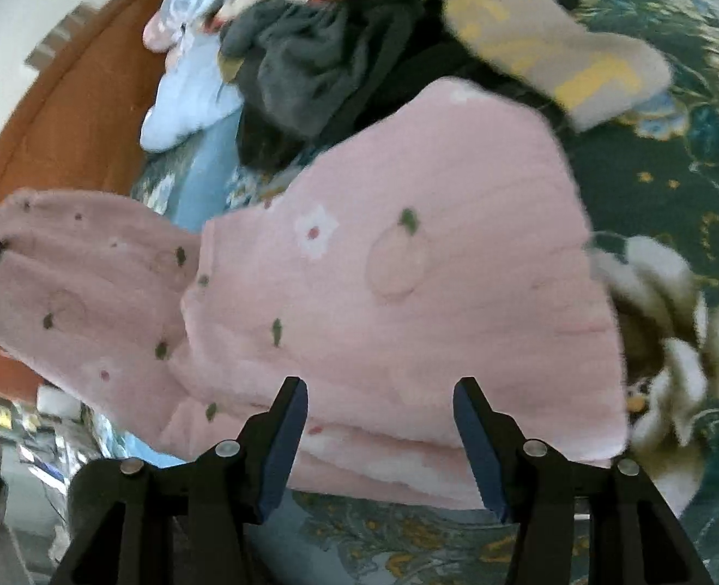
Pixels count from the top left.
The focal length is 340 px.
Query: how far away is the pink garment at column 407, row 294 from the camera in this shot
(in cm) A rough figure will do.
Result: Roughly 16 cm from the viewpoint.
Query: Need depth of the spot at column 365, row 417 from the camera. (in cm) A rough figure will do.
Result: Close to 15 cm.
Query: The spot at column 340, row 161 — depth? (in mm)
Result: Maybe 205 mm.
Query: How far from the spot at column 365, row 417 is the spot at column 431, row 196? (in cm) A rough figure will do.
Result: My estimate is 11 cm.
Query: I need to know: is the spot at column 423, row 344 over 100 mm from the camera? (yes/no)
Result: yes
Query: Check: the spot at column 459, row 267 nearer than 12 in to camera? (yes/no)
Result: yes
